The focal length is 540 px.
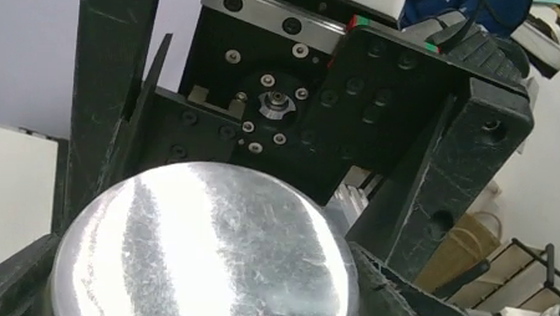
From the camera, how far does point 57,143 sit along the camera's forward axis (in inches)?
30.41

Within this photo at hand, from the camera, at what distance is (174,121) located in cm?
19.7

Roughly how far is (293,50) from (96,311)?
12.7 centimetres

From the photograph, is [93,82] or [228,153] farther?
[228,153]

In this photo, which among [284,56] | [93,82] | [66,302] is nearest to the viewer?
[66,302]

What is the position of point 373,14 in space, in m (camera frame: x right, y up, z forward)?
(0.029, 0.045, 0.178)

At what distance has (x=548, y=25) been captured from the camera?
264.3cm

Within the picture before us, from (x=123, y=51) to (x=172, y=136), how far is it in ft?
0.155

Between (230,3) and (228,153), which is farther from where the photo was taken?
(228,153)

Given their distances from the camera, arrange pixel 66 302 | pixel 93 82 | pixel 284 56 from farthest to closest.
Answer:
pixel 284 56 → pixel 93 82 → pixel 66 302

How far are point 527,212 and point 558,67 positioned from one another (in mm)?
674

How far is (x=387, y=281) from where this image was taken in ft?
0.359

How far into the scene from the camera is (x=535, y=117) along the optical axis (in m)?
2.615

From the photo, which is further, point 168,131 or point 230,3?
point 168,131

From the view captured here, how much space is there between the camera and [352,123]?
18.8 cm

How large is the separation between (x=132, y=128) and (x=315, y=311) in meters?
0.104

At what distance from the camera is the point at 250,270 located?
0.086m

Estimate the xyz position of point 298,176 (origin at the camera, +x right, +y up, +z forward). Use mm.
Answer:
(6, -7, 207)

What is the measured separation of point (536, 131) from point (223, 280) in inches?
109.04

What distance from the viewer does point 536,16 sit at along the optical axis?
269.3 cm

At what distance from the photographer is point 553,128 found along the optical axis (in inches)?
100.02

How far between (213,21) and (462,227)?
2351 millimetres

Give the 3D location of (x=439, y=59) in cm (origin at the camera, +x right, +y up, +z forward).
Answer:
(4.8, 3.0, 17.1)
